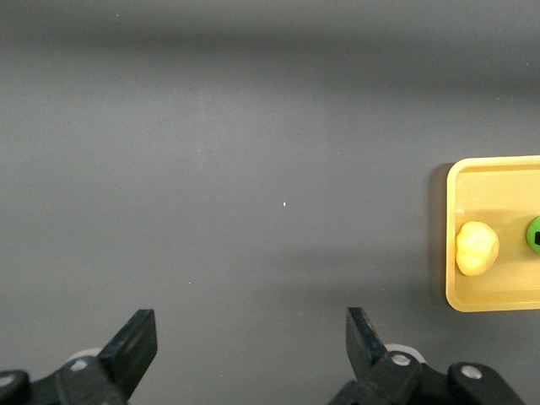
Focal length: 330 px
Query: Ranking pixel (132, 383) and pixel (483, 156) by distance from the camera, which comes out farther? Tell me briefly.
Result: Pixel (483, 156) is more distant.
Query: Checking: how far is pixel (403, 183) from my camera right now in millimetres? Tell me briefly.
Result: Approximately 568 millimetres.
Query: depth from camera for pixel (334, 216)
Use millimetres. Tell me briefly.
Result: That's 573 millimetres.
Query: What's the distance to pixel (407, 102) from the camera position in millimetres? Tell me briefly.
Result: 555 millimetres.
